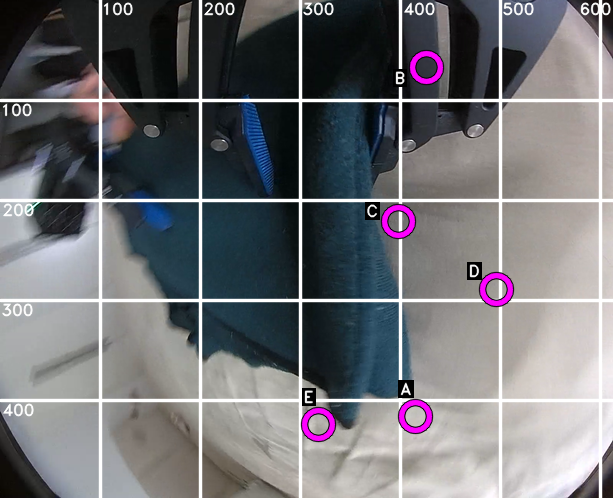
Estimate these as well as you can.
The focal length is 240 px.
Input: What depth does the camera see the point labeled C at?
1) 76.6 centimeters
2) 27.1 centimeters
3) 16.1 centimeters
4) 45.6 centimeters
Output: 3) 16.1 centimeters
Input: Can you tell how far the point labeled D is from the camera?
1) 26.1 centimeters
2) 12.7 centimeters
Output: 2) 12.7 centimeters
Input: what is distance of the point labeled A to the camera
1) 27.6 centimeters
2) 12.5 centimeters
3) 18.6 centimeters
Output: 3) 18.6 centimeters
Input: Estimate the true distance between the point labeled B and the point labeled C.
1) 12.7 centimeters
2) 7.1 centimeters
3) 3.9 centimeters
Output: 1) 12.7 centimeters
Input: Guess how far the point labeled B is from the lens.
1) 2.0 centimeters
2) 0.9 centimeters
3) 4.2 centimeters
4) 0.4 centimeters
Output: 3) 4.2 centimeters
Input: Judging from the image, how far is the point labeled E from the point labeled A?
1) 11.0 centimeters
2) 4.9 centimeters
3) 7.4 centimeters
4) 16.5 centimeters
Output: 4) 16.5 centimeters
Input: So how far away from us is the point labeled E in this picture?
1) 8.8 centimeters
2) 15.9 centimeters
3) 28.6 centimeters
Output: 3) 28.6 centimeters
